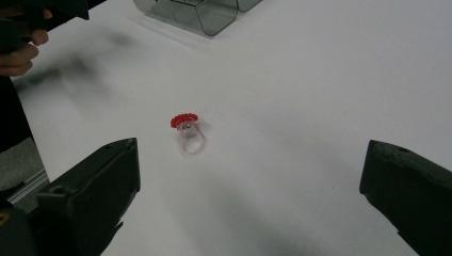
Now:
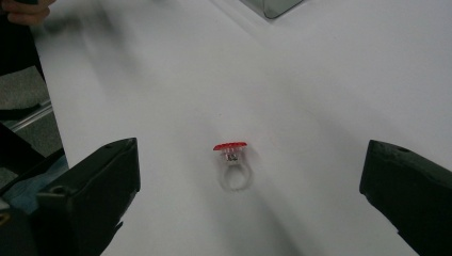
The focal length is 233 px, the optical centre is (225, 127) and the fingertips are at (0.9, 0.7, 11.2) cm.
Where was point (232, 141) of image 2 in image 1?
[184, 113]
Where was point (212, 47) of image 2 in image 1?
[168, 64]
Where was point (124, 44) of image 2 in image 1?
[97, 78]
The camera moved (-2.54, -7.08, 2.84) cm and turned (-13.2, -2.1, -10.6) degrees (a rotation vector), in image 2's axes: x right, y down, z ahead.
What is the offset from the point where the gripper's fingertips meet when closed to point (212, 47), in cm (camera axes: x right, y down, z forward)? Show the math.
Match in image 1: (168, 64)
Lens distortion: small
Corrected for the turn = (168, 64) rotated by (13.2, 2.1, 10.6) degrees = (191, -8)
Disparity in y = -8 - 47 = -55 px
Pixels from centre = -8 - 127 = -135 px
Depth = (focal length · move down - pixels from centre · move ahead) / disparity = (233 · (-7.08) - (-135) · 2.84) / (-55) = (-1649.64 - (-383.4)) / (-55) = -1266.24 / (-55) = 23.0 cm
Right of the camera = (x - centre x) · depth / focal length = (212 - 225) · 23.0 / 233 = -1.3 cm
Down from the camera = (y - centre y) · depth / focal length = (47 - 127) · 23.0 / 233 = -7.9 cm
From the fingertips = (right, down, depth) - fingertips = (-1.3, -7.9, 23.0) - (0.9, 0.7, 11.2) = (-2.2, -8.6, 11.8) cm
Between the fingers? no
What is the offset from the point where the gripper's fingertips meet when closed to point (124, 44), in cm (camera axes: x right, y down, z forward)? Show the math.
Match in image 1: (97, 78)
Lens distortion: small
Corrected for the turn = (97, 78) rotated by (13.2, 2.1, 10.6) degrees = (114, -5)
Disparity in y = -5 - 44 = -49 px
Pixels from centre = -5 - 127 = -132 px
Depth = (focal length · move down - pixels from centre · move ahead) / disparity = (233 · (-7.08) - (-132) · 2.84) / (-49) = (-1649.64 - (-374.88)) / (-49) = -1274.76 / (-49) = 26.0 cm
Right of the camera ≈ -11.5 cm
Down from the camera ≈ -9.5 cm
From the fingertips = (right, down, depth) - fingertips = (-11.5, -9.5, 26.0) - (0.9, 0.7, 11.2) = (-12.4, -10.2, 14.8) cm
Between the fingers? no
